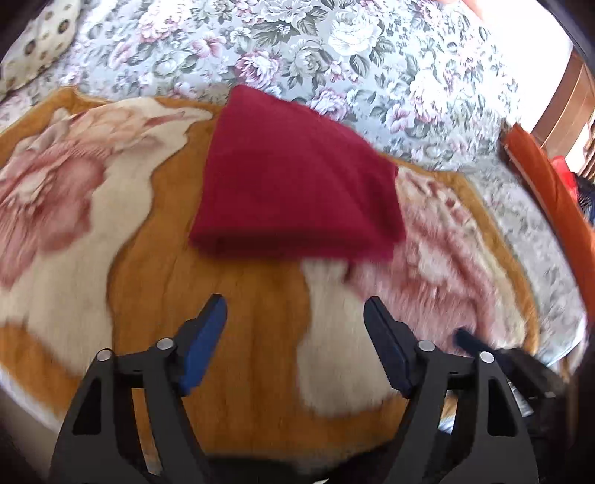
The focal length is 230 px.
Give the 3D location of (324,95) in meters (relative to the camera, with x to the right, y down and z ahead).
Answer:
(0.055, -0.277, 0.364)

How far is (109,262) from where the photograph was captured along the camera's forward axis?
5.03 inches

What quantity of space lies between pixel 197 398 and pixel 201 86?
453 millimetres

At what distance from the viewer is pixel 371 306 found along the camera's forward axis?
10.1cm

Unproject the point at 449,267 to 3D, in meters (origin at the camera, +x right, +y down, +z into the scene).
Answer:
(0.198, 0.030, 0.245)

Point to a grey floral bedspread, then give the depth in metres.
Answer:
[335, 56], 0.324 metres

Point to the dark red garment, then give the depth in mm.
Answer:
(298, 179), 174 mm

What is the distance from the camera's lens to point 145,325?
0.12 metres

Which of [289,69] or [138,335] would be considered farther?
[289,69]

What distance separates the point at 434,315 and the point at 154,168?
1.064 ft

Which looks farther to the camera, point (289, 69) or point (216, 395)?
point (289, 69)

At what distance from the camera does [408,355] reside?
68 mm

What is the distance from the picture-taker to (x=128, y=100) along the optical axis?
0.26m

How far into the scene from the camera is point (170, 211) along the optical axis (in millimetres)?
175

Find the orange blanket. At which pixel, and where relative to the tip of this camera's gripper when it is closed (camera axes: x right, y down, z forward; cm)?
(238, 335), offset (-3.5, 2.4, 0.4)

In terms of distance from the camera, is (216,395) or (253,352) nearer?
(216,395)

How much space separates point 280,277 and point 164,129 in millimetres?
258

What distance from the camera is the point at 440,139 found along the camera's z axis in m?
0.42

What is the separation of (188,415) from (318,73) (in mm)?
493

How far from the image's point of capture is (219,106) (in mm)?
345
